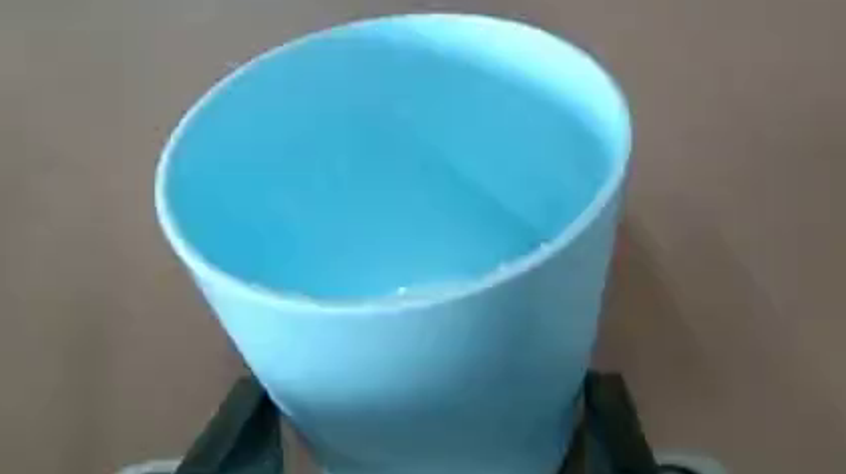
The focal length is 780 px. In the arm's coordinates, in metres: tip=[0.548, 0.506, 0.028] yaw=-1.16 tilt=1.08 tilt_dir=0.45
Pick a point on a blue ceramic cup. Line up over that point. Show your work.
Blue ceramic cup: at (388, 197)
Going straight down, the gripper lands at: (448, 467)
Error right in the picture ≈ -0.010 m
Error up in the picture ≈ 0.036 m
Picture right, in the arm's axes = (cos(yaw), sin(yaw)) = (cos(-1.16), sin(-1.16)) = (0.399, -0.917)
Picture up, in the arm's axes = (-sin(yaw), cos(yaw)) = (0.917, 0.399)
Move = error right × picture right + error up × picture up = -0.010 × (0.399, -0.917) + 0.036 × (0.917, 0.399) = (0.029, 0.024) m
Target = tip + move = (0.548, 0.506) + (0.029, 0.024) = (0.577, 0.530) m
Length of the move = √(0.029² + 0.024²) = 0.038 m
Lined up before the move (within 0.02 m)? 0.038 ≥ 0.02, so no
